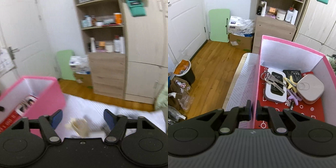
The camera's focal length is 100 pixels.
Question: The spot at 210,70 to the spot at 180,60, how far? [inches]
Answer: 18.3

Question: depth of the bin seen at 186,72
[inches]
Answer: 32.5

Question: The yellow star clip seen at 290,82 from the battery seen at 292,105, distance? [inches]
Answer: 2.5

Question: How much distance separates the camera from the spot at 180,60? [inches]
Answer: 38.9

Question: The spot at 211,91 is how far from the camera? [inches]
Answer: 40.2

